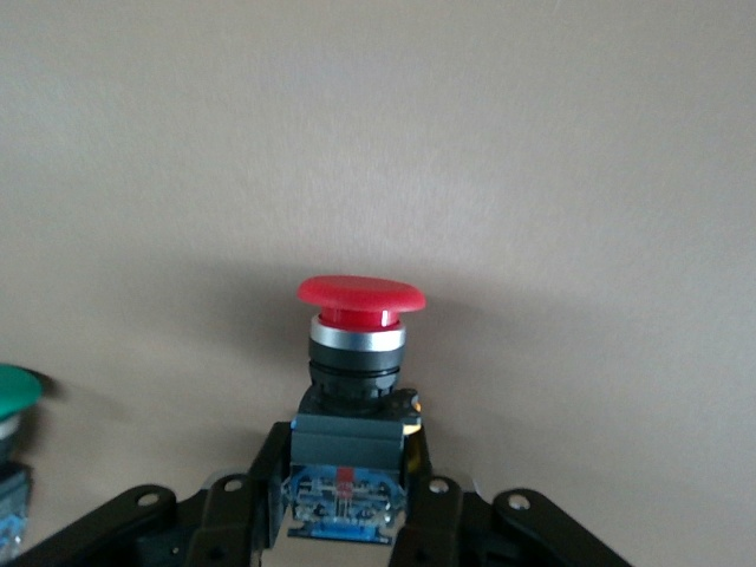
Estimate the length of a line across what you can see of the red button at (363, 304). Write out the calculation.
True span ≈ 3.6 cm
Edges: (299, 298), (417, 309)
Apparent span = √((417 - 299)² + (309 - 298)²) = 119 px
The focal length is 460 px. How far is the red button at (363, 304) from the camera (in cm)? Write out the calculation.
Distance from the camera = focal length · true span / apparent span = 460 · 3.6 / 119 = 13.9 cm
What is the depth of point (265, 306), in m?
0.170
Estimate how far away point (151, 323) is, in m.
0.172
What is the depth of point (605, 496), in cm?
17.3
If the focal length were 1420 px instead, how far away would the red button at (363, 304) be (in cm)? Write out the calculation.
Distance from the camera = focal length · true span / apparent span = 1420 · 3.6 / 119 = 43.0 cm
